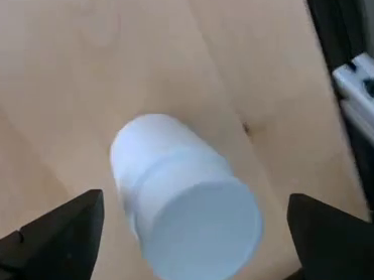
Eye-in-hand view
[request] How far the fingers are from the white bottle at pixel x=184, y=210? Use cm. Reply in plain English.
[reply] From the end effector fingertips to the white bottle at pixel x=184, y=210 it is 1.4 centimetres.
